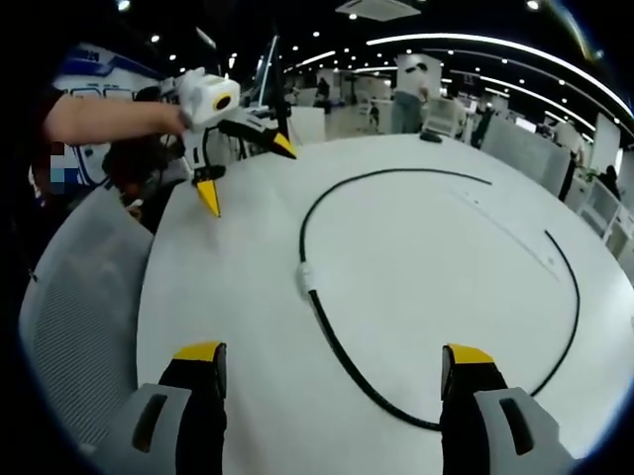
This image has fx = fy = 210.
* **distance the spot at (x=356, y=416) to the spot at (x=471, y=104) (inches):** 154.1
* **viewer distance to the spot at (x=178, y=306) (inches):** 7.8
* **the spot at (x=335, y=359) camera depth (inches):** 6.2
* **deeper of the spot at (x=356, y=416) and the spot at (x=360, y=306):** spot at (x=360, y=306)
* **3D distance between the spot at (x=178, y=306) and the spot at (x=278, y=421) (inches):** 6.8
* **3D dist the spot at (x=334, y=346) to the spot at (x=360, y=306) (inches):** 1.9
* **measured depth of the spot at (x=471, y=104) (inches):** 85.1
